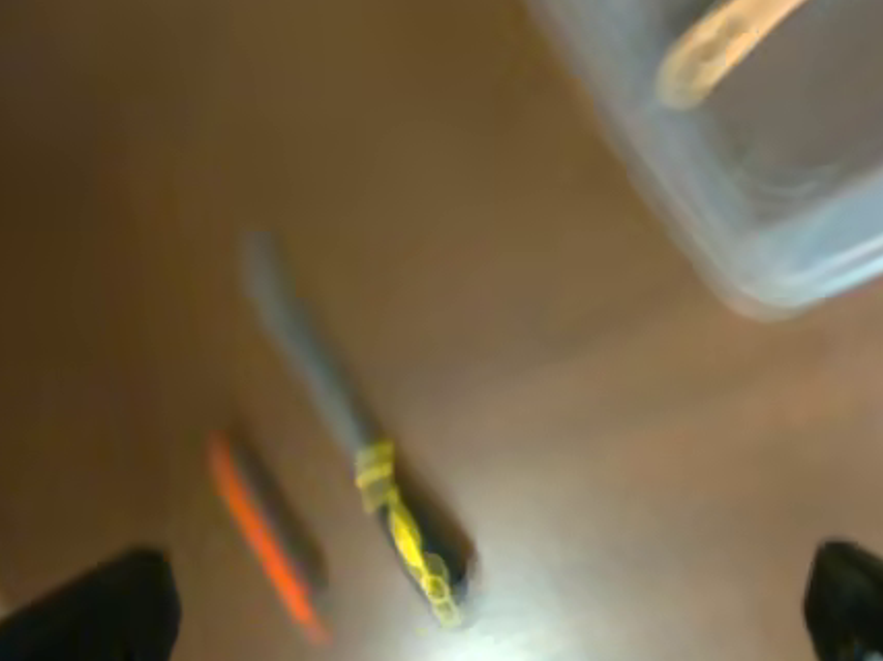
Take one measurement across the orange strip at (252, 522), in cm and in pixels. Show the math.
Actual size ≈ 15.6 cm
Opposite edges: (211, 448), (320, 643)
Apparent size = sqrt((320 - 211)^2 + (643 - 448)^2) = 223 px
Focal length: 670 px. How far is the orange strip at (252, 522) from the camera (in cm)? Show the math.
Distance = focal length * actual size / apparent size = 670 * 15.6 / 223 = 46.9 cm
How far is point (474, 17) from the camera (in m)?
0.320
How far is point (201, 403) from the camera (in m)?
0.432
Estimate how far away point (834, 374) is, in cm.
32.7
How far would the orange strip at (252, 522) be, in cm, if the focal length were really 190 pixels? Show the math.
Distance = focal length * actual size / apparent size = 190 * 15.6 / 223 = 13.3 cm
